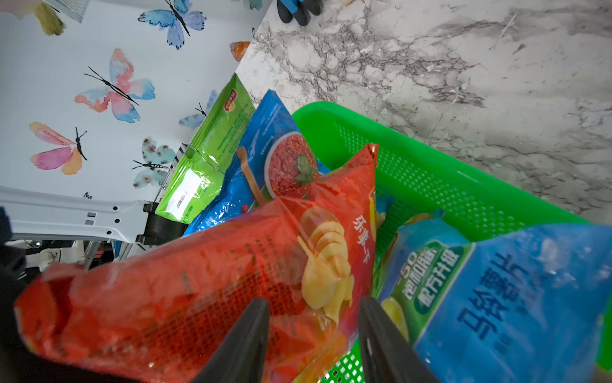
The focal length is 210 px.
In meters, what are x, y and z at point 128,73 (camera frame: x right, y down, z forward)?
(-0.418, -0.254, 0.498)

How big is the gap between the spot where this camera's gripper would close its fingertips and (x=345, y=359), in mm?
236

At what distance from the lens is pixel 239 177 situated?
15.0 cm

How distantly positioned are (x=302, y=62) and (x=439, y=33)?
245 millimetres

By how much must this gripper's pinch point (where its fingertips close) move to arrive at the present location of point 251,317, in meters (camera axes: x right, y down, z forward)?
(-0.021, -0.008, -0.017)

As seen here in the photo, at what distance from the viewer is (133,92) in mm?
521

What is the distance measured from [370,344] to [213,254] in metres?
0.072

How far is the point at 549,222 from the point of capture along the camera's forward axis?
0.152m

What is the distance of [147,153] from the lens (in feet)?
1.990

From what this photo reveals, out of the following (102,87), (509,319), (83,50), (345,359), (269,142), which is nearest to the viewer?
(509,319)

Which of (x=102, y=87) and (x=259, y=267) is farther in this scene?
(x=102, y=87)

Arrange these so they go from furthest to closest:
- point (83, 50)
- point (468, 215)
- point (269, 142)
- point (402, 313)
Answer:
1. point (83, 50)
2. point (468, 215)
3. point (269, 142)
4. point (402, 313)

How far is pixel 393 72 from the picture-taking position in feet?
1.099

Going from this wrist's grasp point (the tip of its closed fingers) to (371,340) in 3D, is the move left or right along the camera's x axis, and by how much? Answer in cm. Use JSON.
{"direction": "right", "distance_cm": 2.3}

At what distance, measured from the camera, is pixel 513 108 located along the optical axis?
0.817 feet

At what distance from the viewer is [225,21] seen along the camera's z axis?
563 mm

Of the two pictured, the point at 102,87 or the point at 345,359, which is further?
the point at 102,87

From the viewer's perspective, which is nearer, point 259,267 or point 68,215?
point 259,267

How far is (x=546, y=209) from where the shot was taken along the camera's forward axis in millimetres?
152

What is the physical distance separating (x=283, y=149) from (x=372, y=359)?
0.130m

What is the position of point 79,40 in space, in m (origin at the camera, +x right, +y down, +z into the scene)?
(-0.458, -0.279, 0.428)

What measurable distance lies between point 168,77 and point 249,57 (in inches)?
8.46

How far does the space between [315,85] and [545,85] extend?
318 mm

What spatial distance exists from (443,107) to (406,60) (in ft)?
0.311

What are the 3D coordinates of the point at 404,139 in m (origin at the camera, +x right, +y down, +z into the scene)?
(0.097, -0.047, 0.212)

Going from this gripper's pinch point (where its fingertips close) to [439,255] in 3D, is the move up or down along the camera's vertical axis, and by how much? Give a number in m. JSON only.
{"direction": "up", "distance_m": 0.019}

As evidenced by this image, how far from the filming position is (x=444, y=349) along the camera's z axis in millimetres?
94
